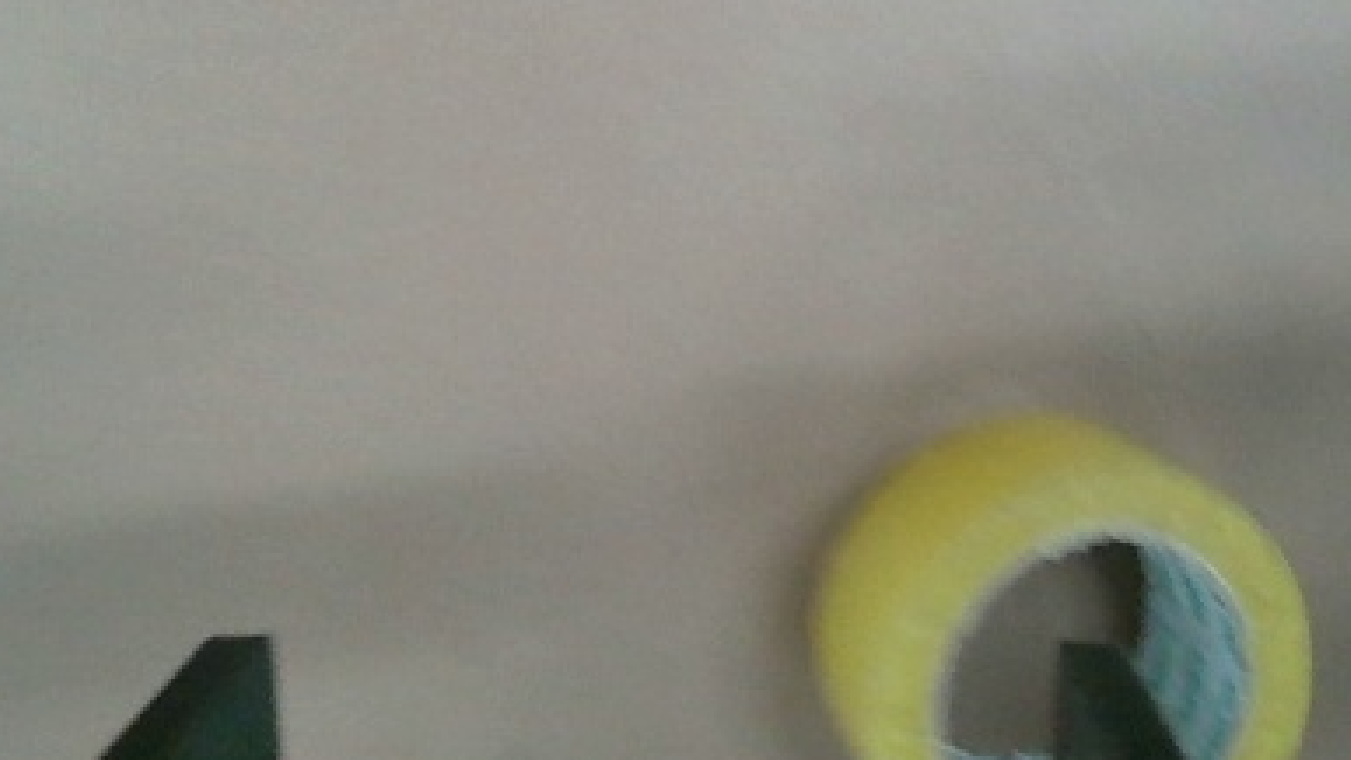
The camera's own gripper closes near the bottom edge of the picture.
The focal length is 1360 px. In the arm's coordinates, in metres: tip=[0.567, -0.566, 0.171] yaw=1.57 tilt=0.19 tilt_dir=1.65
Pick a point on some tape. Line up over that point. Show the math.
Tape: pixel (1006, 495)
Going straight down, the gripper lands at: (575, 421)
Offset right in the picture ≈ 0.092 m
Offset up in the picture ≈ -0.013 m
Picture right, in the arm's axes = (cos(yaw), sin(yaw)) = (cos(1.57), sin(1.57)) = (0.001, 1.000)
Picture up, in the arm's axes = (-sin(yaw), cos(yaw)) = (-1.000, 0.001)
Move = offset right × picture right + offset up × picture up = 0.092 × (0.001, 1.000) + (-0.013) × (-1.000, 0.001) = (0.013, 0.092) m
New position = tip + move = (0.567, -0.566) + (0.013, 0.092) = (0.580, -0.474) m
Distance to move = √(0.013² + 0.092²) = 0.093 m
Lined up already (within 0.02 m)? 0.093 ≥ 0.02, so no
